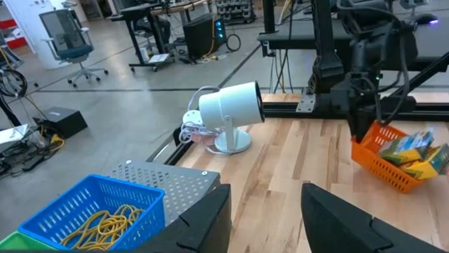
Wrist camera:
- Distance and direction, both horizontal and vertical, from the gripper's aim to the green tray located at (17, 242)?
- left by 29cm / down by 17cm
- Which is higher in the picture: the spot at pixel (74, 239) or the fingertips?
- the fingertips
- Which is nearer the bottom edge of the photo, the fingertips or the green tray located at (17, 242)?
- the green tray located at (17, 242)
